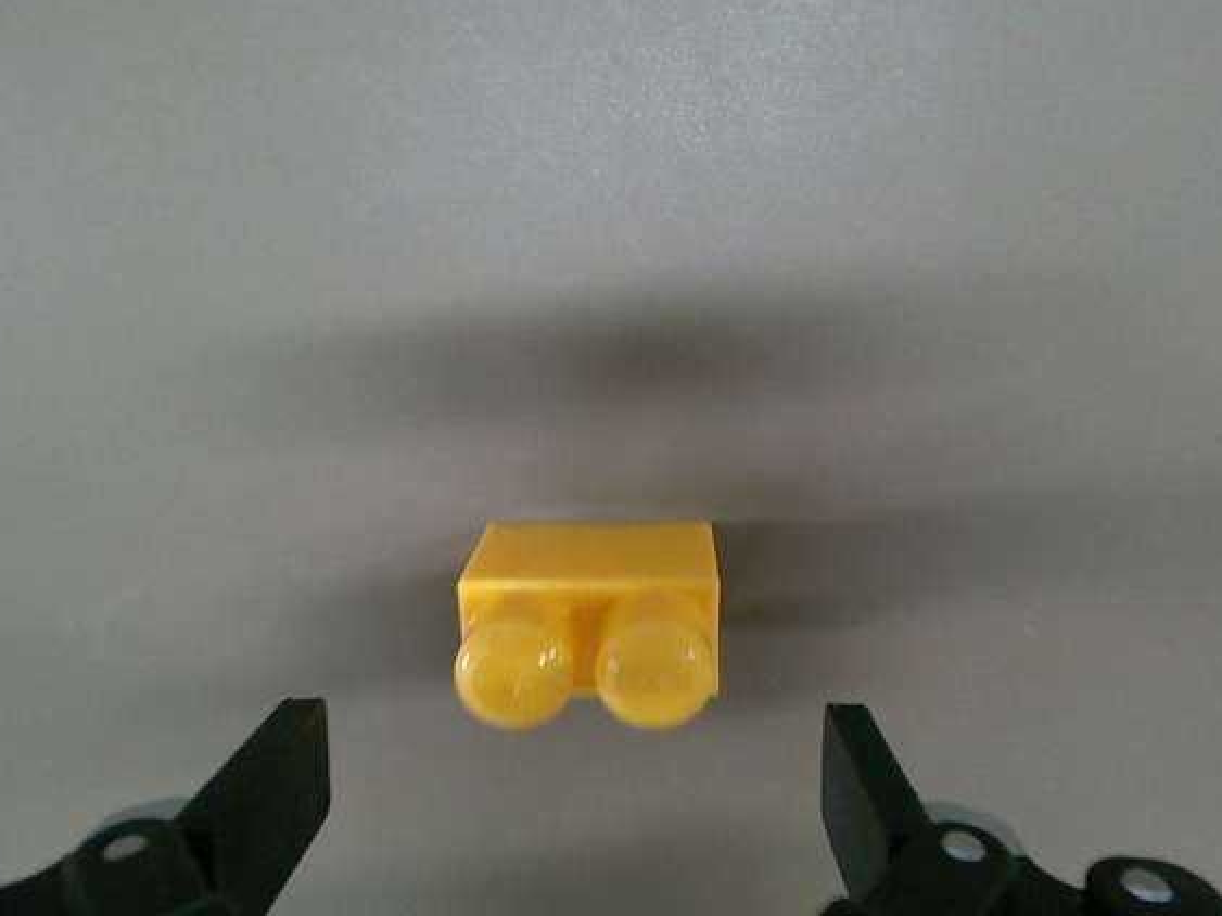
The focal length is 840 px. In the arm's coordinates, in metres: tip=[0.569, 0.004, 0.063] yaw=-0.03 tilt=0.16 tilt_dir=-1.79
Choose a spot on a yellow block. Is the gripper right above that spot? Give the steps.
Yellow block: pixel (574, 611)
Spot straight below the gripper: (589, 651)
Gap right in the image ≈ -0.004 m
Gap up in the image ≈ 0.004 m
Image right, in the arm's axes = (cos(yaw), sin(yaw)) = (cos(-0.03), sin(-0.03)) = (1.000, -0.030)
Image up, in the arm's axes = (-sin(yaw), cos(yaw)) = (0.030, 1.000)
Move = gap right * image right + gap up * image up = -0.004 * (1.000, -0.030) + 0.004 * (0.030, 1.000) = (-0.004, 0.004) m
Target = tip + move = (0.569, 0.004) + (-0.004, 0.004) = (0.565, 0.008) m
Distance to move = sqrt((-0.004)^2 + 0.004^2) = 0.006 m
Lined up (within 0.02 m)? 0.006 < 0.02, so yes
